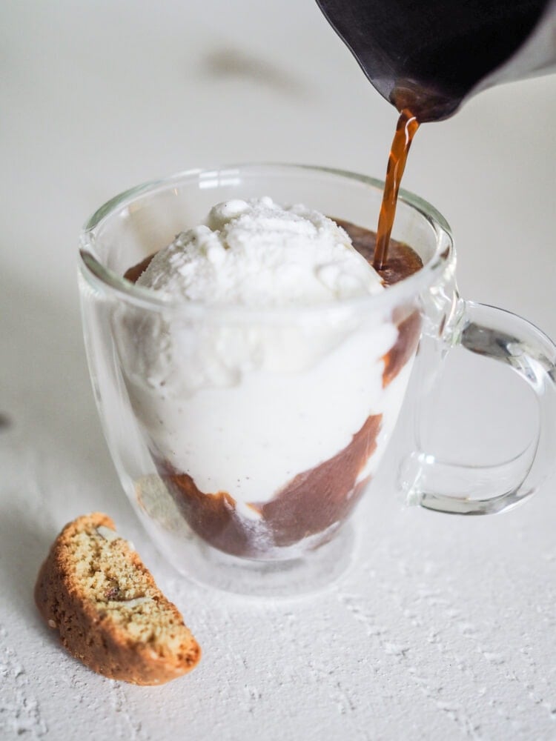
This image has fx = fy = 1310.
Input: What's the camera's distance to the vanilla ice cream scoop @ column 262, row 259?
Output: 28.5 cm
Input: What's the distance from my viewpoint to the biscotti cookie @ column 112, row 607?
Output: 29.3 cm
Input: Where along the depth axis is the glass mug rim @ column 242, row 311, counting from the camera?
Output: 27.0 cm
Input: Which one's further back, the point at column 256, row 364 or the point at column 5, row 560?
Output: The point at column 5, row 560
Input: i need the depth for the point at column 236, row 433
Output: 28.9 cm
Input: If you measured straight from the biscotti cookie @ column 112, row 607 to the point at column 256, row 364 with a ruler, what would you get?
Output: 6.5 cm
